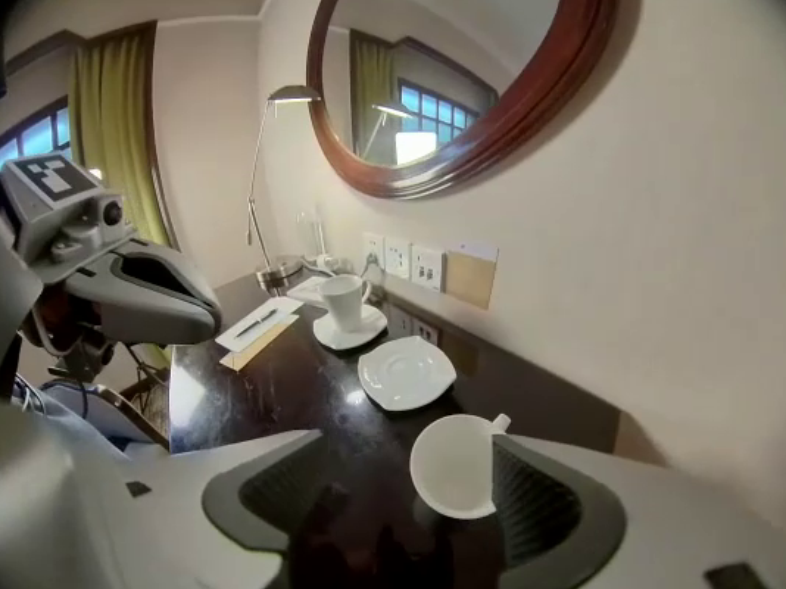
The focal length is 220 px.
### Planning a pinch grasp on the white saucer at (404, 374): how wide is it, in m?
0.137

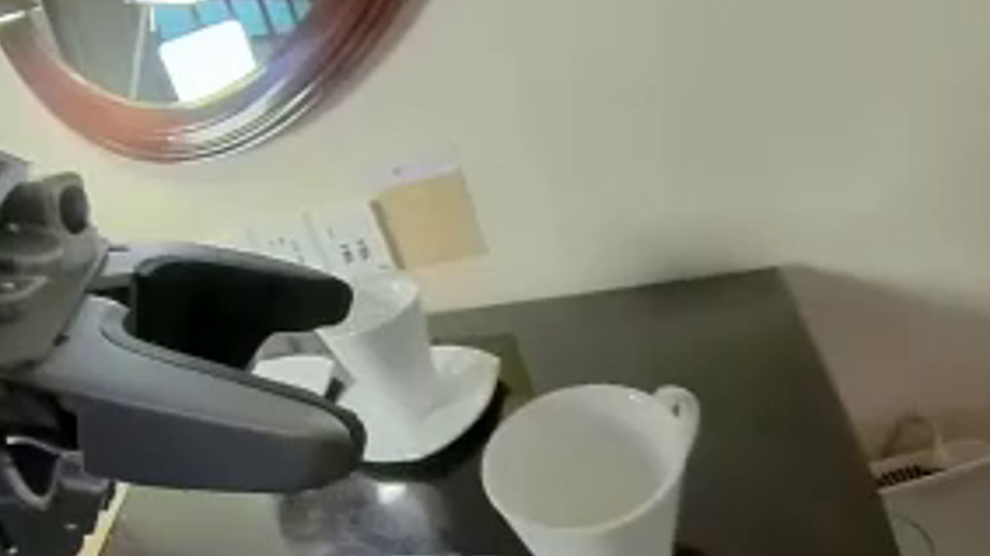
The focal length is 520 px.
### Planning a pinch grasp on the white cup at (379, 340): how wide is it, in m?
0.069

